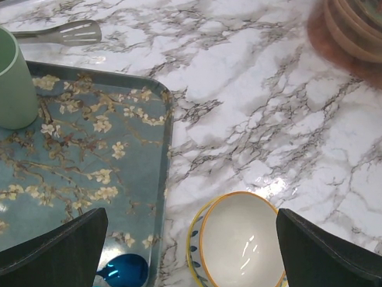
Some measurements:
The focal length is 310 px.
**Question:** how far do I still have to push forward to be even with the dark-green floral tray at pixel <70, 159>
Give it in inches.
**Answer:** Still 7.1 in.

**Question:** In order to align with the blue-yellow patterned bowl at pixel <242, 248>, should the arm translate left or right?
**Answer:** My answer: right.

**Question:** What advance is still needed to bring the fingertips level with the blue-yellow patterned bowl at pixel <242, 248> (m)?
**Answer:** 0.093 m along the approach axis.

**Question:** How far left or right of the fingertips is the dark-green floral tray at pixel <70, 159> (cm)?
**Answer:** Just about 16.1 cm to the left.

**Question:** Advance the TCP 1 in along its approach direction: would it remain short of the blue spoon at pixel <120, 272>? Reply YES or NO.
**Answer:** YES

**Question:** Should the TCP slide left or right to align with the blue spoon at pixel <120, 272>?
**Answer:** That's left.

